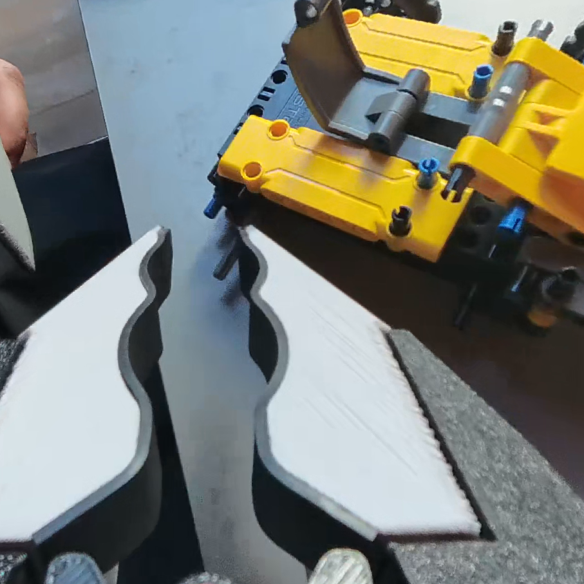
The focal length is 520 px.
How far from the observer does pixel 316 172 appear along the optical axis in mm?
156

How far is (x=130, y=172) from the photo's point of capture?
0.209 meters

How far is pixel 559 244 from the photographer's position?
0.142 meters

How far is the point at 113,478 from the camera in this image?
0.219ft

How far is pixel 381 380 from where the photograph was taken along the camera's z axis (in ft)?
0.295

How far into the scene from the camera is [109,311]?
0.318ft

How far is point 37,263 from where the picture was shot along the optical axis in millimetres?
301

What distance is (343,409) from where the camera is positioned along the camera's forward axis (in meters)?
0.083

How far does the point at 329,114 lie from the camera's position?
0.156 metres

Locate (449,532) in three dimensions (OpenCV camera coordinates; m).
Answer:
(0.018, 0.030, 0.068)
